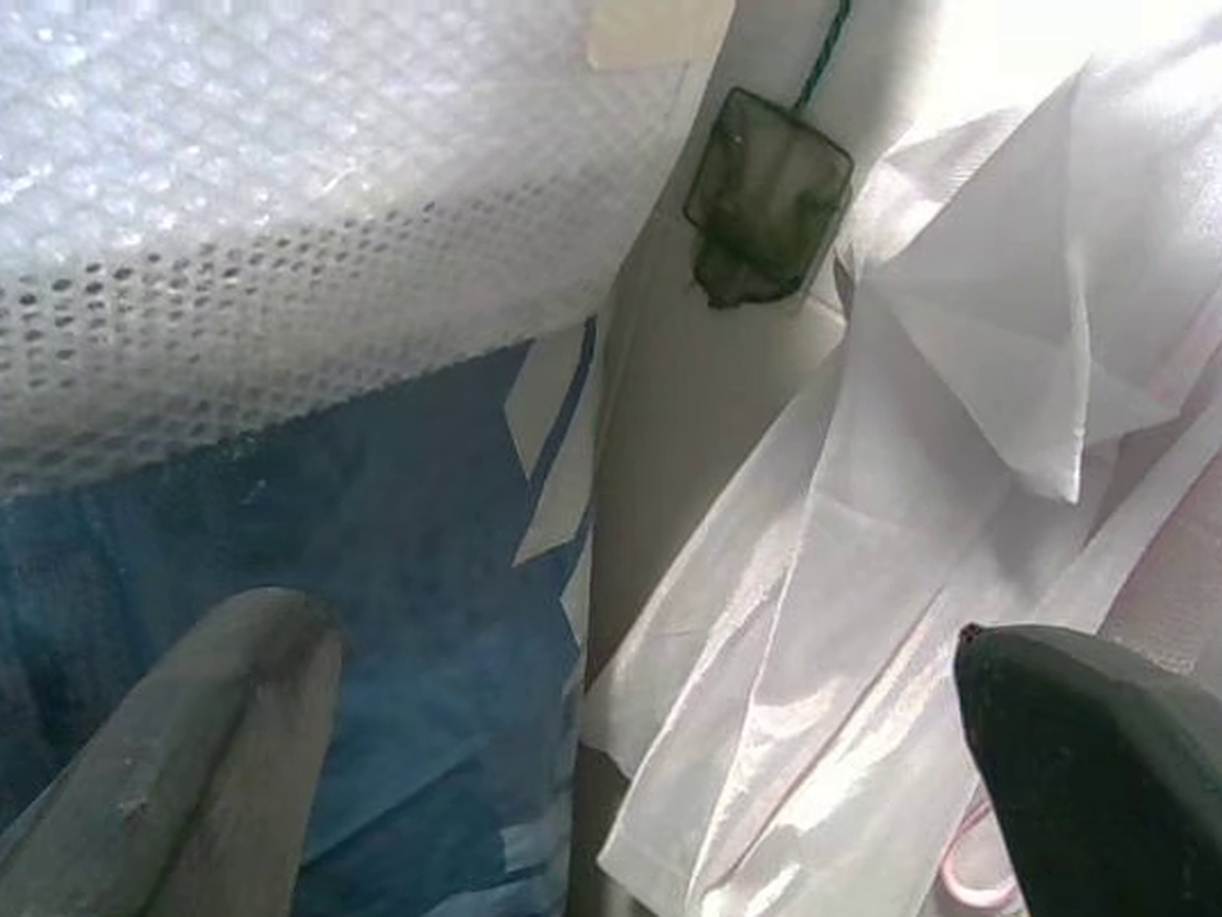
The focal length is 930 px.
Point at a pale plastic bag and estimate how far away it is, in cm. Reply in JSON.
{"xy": [1047, 324], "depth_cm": 35.0}
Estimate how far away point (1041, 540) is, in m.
0.402
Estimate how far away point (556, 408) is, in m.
0.441
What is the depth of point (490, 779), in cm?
50.0
